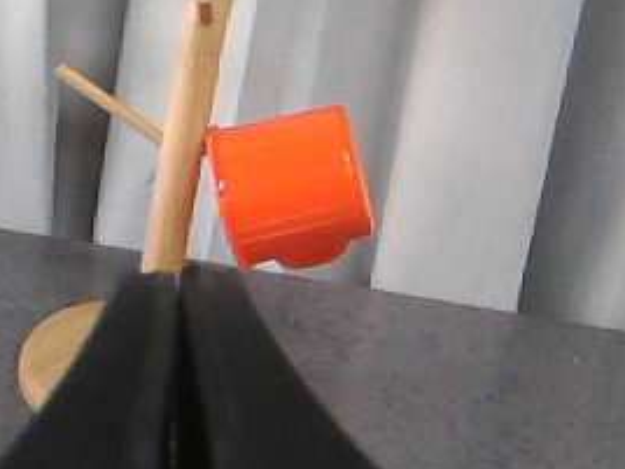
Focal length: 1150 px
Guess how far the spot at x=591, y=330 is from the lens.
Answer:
0.779m
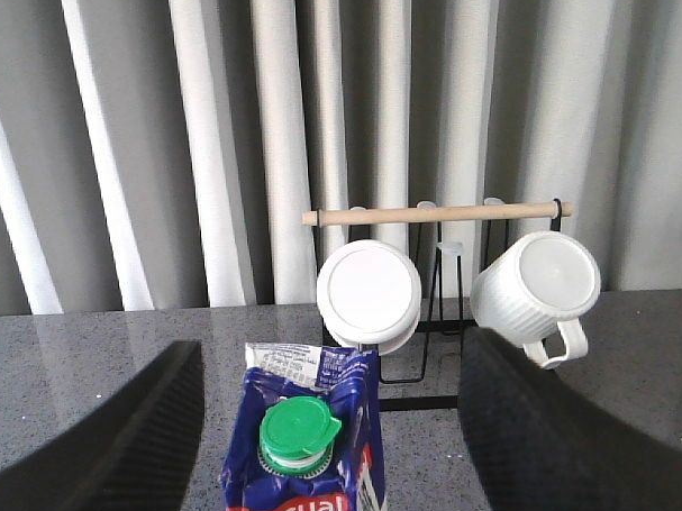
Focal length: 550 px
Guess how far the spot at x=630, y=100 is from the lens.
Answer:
0.632m
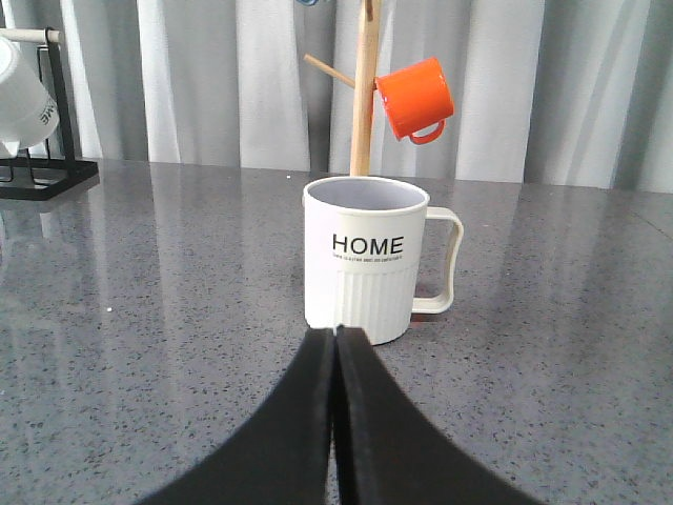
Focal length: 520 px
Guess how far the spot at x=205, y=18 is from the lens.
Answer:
0.711m
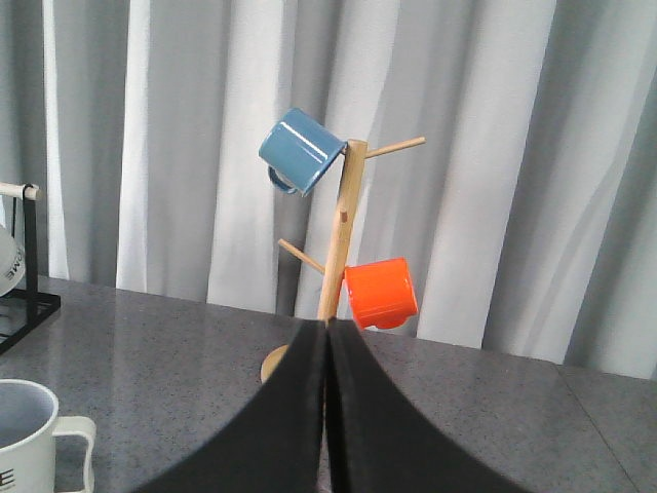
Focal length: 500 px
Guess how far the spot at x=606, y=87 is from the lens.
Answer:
0.612m
